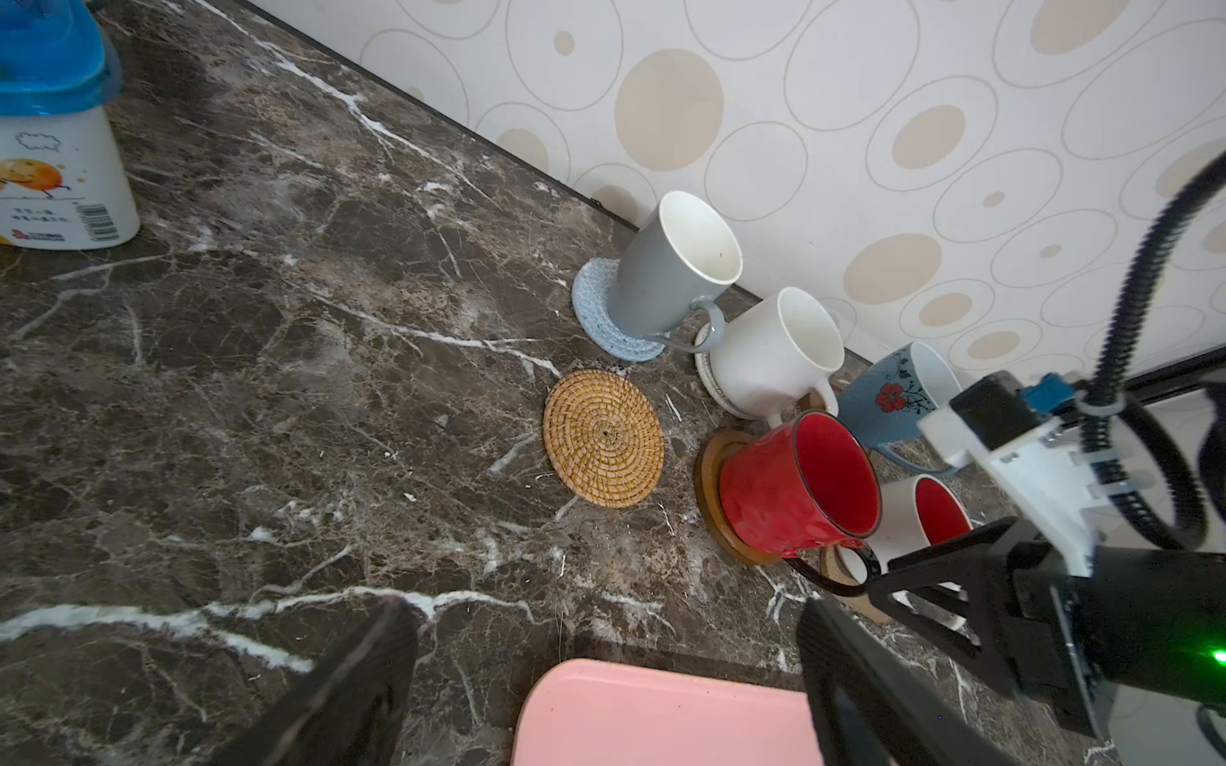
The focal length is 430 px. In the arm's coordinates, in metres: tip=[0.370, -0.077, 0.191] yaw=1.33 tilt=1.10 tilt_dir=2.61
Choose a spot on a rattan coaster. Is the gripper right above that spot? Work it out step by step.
Rattan coaster: pixel (602, 424)
Spot straight below the gripper: (440, 657)
Offset right in the picture ≈ 0.093 m
Offset up in the picture ≈ 0.147 m
Picture right, in the arm's axes = (cos(yaw), sin(yaw)) = (cos(1.33), sin(1.33)) = (0.238, 0.971)
Picture up, in the arm's axes = (-sin(yaw), cos(yaw)) = (-0.971, 0.238)
Move = offset right × picture right + offset up × picture up = 0.093 × (0.238, 0.971) + 0.147 × (-0.971, 0.238) = (-0.121, 0.125) m
Goal = tip + move = (0.370, -0.077) + (-0.121, 0.125) = (0.249, 0.048) m
Distance to move = √((-0.121)² + 0.125²) = 0.174 m
Lined up (within 0.02 m)? 0.174 ≥ 0.02, so no
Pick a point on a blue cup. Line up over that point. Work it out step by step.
Blue cup: pixel (908, 384)
Spot straight below the gripper: (440, 657)
Offset right in the picture ≈ 0.364 m
Offset up in the picture ≈ 0.203 m
Picture right, in the arm's axes = (cos(yaw), sin(yaw)) = (cos(1.33), sin(1.33)) = (0.238, 0.971)
Picture up, in the arm's axes = (-sin(yaw), cos(yaw)) = (-0.971, 0.238)
Move = offset right × picture right + offset up × picture up = 0.364 × (0.238, 0.971) + 0.203 × (-0.971, 0.238) = (-0.110, 0.402) m
Goal = tip + move = (0.370, -0.077) + (-0.110, 0.402) = (0.260, 0.325) m
Distance to move = √((-0.110)² + 0.402²) = 0.417 m
Lined up before the move (within 0.02 m)? 0.417 ≥ 0.02, so no
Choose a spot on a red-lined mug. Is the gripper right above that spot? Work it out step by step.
Red-lined mug: pixel (798, 485)
Spot straight below the gripper: (440, 657)
Offset right in the picture ≈ 0.196 m
Offset up in the picture ≈ 0.090 m
Picture right, in the arm's axes = (cos(yaw), sin(yaw)) = (cos(1.33), sin(1.33)) = (0.238, 0.971)
Picture up, in the arm's axes = (-sin(yaw), cos(yaw)) = (-0.971, 0.238)
Move = offset right × picture right + offset up × picture up = 0.196 × (0.238, 0.971) + 0.090 × (-0.971, 0.238) = (-0.041, 0.212) m
Goal = tip + move = (0.370, -0.077) + (-0.041, 0.212) = (0.329, 0.135) m
Distance to move = √((-0.041)² + 0.212²) = 0.216 m
Lined up (within 0.02 m)? 0.216 ≥ 0.02, so no
